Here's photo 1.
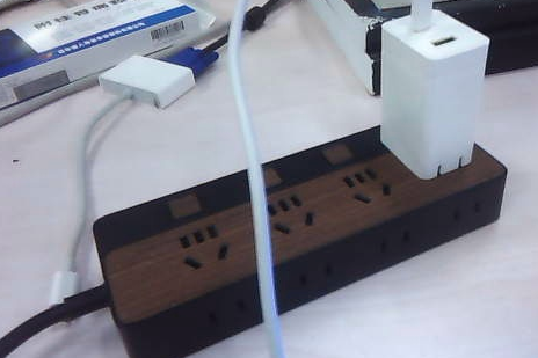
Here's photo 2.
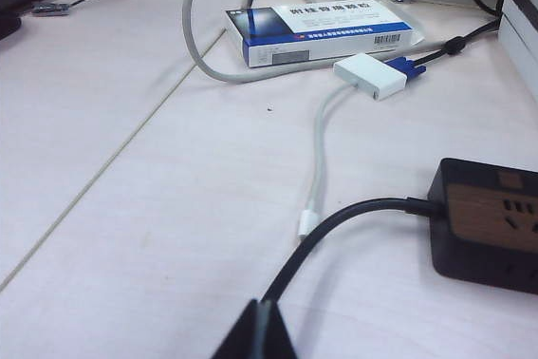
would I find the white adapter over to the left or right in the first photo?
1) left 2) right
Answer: 2) right
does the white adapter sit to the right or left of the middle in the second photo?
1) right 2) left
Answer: 1) right
